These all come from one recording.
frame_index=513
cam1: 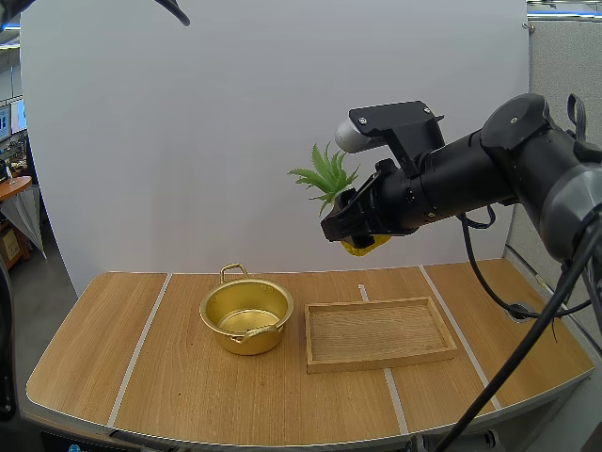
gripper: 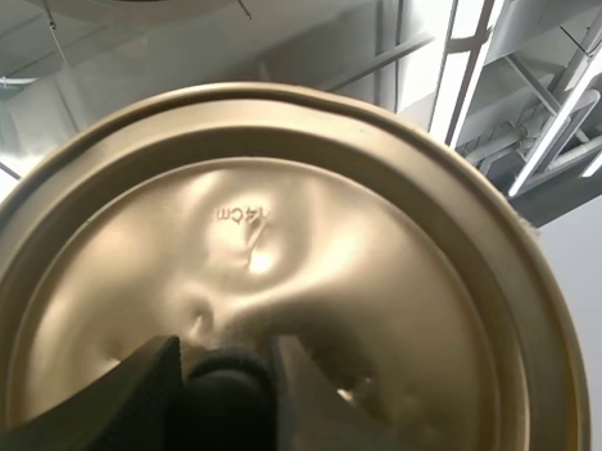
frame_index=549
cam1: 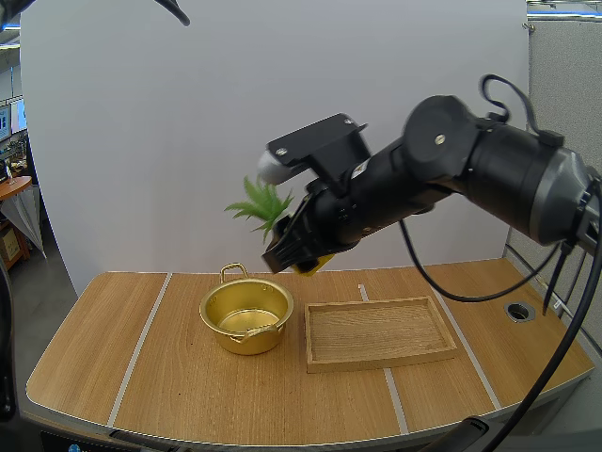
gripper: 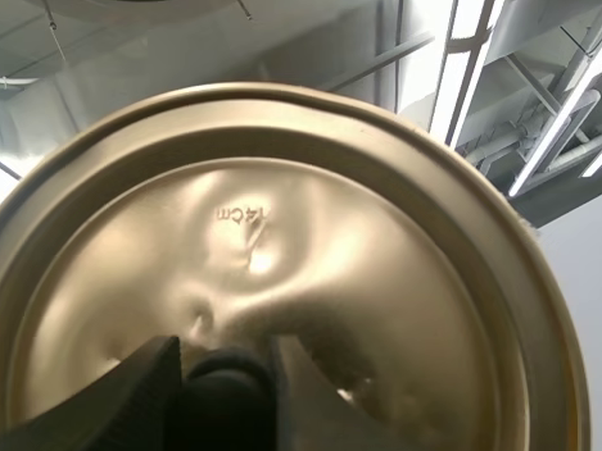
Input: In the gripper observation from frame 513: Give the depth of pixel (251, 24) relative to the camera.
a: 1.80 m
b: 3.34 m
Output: a
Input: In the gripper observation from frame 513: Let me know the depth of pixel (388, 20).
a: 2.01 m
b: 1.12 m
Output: a
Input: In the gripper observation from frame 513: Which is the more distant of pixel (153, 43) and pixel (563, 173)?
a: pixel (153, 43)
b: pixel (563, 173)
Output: b
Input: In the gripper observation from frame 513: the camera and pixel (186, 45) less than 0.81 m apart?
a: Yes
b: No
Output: b
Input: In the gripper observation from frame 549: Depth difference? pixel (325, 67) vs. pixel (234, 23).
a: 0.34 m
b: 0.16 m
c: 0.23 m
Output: a
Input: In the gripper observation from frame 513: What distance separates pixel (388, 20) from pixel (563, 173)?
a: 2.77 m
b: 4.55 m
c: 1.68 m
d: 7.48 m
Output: a
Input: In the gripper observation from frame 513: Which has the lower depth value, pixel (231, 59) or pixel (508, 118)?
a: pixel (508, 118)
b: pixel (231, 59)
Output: b
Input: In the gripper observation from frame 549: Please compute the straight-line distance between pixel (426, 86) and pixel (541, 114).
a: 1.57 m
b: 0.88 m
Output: a
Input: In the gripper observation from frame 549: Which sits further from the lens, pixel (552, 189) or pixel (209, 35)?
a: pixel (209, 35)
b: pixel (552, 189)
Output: b
